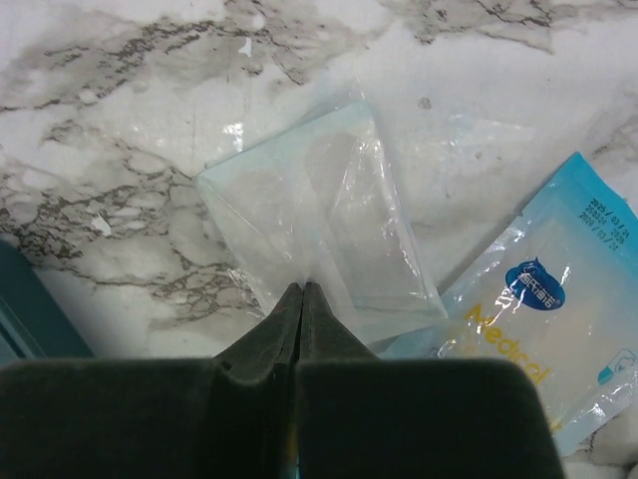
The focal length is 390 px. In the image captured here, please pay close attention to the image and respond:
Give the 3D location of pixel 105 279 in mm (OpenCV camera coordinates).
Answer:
(-87, 15, 156)

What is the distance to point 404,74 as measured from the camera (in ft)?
0.453

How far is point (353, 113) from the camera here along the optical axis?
0.460 feet

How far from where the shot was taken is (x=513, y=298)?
158 mm

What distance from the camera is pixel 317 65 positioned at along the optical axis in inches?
5.40

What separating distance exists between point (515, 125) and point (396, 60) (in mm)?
50

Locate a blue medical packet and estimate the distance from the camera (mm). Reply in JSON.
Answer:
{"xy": [549, 299], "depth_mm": 158}

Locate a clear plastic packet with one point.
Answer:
(319, 210)

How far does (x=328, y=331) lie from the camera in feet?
0.312

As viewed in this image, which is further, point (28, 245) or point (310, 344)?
point (28, 245)

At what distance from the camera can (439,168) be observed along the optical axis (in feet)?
0.479

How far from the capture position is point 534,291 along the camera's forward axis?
15.7 cm

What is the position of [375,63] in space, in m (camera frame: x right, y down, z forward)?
(0.019, -0.063, 0.137)

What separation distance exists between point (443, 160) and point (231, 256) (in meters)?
0.089

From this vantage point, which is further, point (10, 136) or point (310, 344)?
point (10, 136)

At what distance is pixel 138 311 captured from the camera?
0.159m

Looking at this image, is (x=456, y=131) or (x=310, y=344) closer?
(x=310, y=344)

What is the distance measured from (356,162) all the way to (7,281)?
0.436ft

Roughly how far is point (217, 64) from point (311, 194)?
56mm
